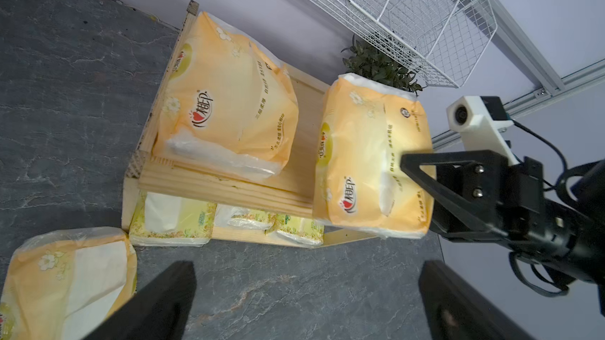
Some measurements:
How far is the orange-yellow tissue pack near column 375, row 124 laterally from where the fingertips are (centimeters)? Use a full sentence.
Answer:
The left-right offset of the orange-yellow tissue pack near column 375, row 124 with respect to the end effector is 6.7 cm to the right.
In gripper-forward terms, how far away is the orange-yellow tissue pack near column 375, row 124 from the tips (centimeters)? Use a full sentence.
Answer:
Depth-wise, along the approach, the orange-yellow tissue pack near column 375, row 124 lies in front of the fingers by 14.0 cm.
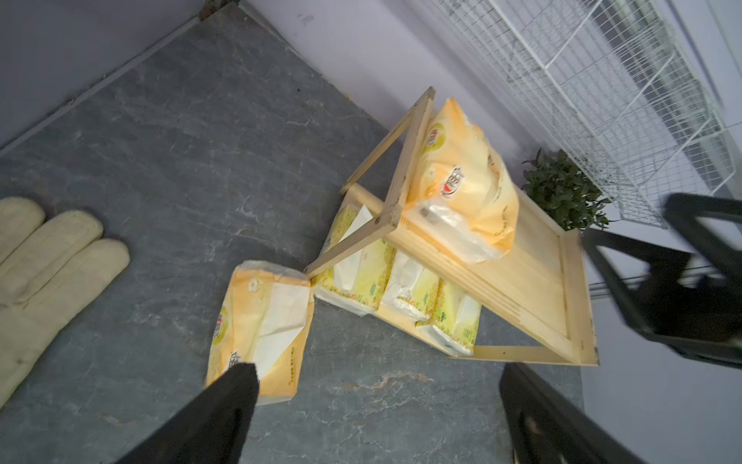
How far is the orange-yellow tissue pack near column 462, row 198 laterally from where the fingertips are (centimeters)? Use a full sentence.
Answer:
The left-right offset of the orange-yellow tissue pack near column 462, row 198 with respect to the end effector is 7.3 cm to the right.
In gripper-forward terms, how far away is the orange-yellow tissue pack near column 462, row 198 from the tips (centimeters)? Use a full sentence.
Answer:
Depth-wise, along the approach, the orange-yellow tissue pack near column 462, row 198 lies in front of the fingers by 14.1 cm.
